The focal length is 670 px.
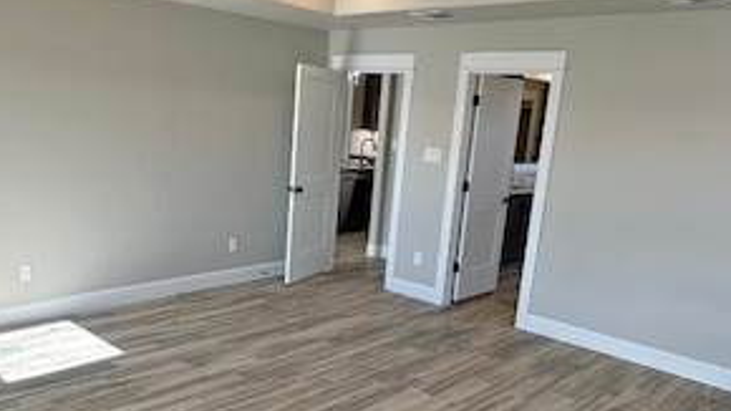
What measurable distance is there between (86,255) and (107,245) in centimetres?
19

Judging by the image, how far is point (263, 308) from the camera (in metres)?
5.55

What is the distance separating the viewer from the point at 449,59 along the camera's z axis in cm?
601

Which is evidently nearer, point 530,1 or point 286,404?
point 286,404

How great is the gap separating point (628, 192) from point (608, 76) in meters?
0.85

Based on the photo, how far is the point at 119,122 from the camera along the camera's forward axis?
5125 mm

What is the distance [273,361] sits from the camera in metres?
4.38

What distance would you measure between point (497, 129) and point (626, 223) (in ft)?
5.37

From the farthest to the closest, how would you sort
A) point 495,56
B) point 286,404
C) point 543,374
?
point 495,56 → point 543,374 → point 286,404

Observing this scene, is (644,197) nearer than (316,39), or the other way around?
(644,197)

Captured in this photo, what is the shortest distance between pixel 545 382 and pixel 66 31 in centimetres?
411

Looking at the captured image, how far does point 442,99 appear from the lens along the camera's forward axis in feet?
19.9

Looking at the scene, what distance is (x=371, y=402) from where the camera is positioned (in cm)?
390

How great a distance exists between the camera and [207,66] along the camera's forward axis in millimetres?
5703

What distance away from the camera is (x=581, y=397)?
4269 mm

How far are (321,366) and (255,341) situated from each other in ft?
2.05

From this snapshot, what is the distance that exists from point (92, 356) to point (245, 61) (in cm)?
301

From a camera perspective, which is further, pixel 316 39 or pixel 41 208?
pixel 316 39

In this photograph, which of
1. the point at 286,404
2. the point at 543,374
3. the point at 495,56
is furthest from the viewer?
the point at 495,56

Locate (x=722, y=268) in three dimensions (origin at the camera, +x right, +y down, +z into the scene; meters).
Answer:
(2.37, 0.44, 4.66)

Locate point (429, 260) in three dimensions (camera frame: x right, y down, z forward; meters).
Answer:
(0.58, 0.54, 6.26)

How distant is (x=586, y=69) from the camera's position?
17.0 ft

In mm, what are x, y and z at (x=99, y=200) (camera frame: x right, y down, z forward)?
(-2098, -30, 5089)
